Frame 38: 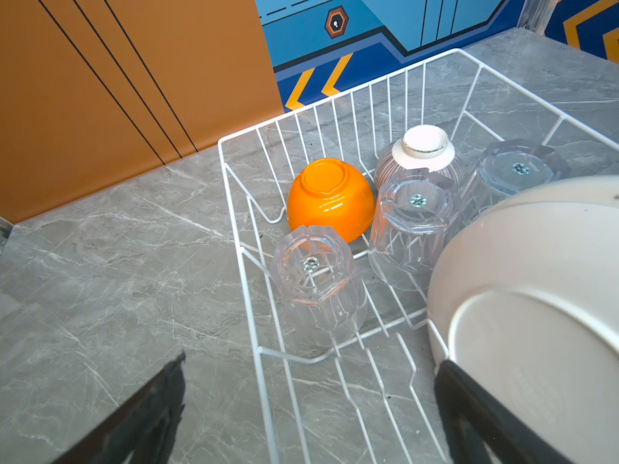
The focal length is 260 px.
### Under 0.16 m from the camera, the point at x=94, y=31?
no

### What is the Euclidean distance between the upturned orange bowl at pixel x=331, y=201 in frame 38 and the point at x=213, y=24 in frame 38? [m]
0.358 m

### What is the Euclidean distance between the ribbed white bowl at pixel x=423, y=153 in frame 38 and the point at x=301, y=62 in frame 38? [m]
0.336 m

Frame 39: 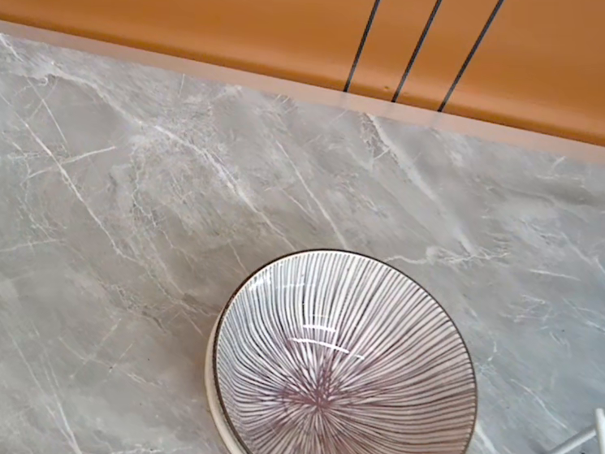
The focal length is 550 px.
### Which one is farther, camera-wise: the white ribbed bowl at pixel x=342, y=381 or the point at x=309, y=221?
the point at x=309, y=221

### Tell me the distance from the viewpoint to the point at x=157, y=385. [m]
0.291 m

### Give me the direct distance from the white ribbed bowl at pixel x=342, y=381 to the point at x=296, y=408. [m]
0.029 m

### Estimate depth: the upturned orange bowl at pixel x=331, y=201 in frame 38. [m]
0.291 m

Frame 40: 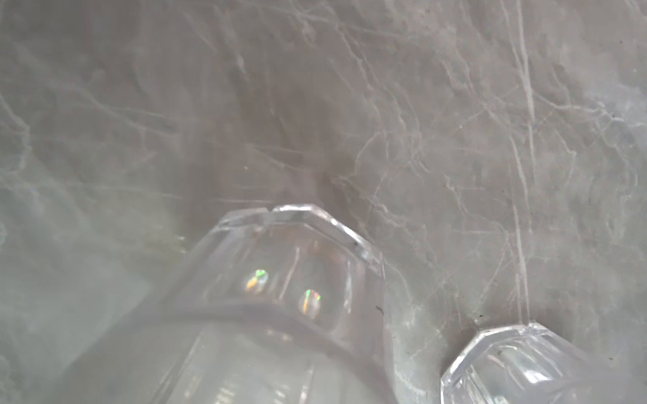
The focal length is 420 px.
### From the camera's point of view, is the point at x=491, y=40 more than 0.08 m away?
yes

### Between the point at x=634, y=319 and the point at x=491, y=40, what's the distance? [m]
0.134 m

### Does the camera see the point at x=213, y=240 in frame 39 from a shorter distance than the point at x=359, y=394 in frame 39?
no

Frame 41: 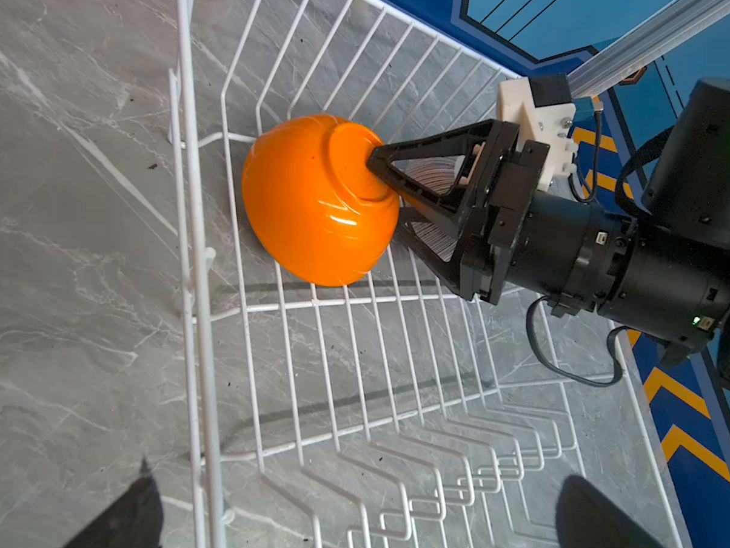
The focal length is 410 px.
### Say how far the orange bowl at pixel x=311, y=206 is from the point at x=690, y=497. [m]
0.738 m

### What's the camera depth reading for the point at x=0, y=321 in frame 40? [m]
0.163 m

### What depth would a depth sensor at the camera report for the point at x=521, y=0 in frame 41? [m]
0.566 m

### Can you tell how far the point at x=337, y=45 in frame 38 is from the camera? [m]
0.502 m

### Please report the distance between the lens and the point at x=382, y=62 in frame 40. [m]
0.153 m

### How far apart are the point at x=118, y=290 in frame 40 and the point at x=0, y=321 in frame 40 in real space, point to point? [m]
0.037 m

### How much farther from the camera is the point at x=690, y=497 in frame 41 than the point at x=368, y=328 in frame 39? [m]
0.325 m

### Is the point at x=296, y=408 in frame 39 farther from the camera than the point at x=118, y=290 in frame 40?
yes

